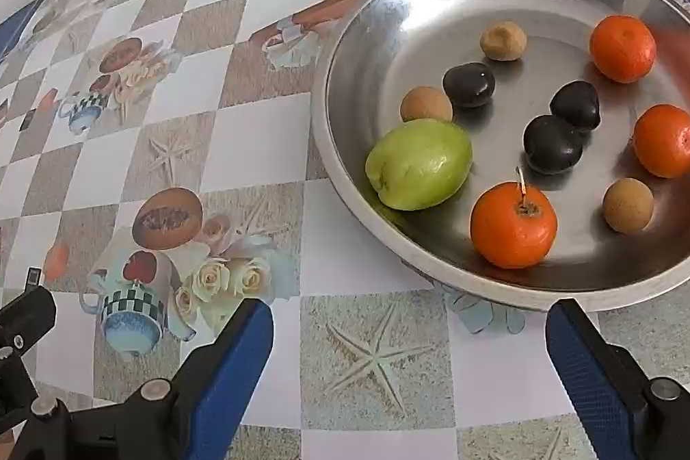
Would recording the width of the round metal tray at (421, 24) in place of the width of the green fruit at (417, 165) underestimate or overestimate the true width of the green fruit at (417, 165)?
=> Overestimate
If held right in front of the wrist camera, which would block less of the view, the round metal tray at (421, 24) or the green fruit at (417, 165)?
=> The green fruit
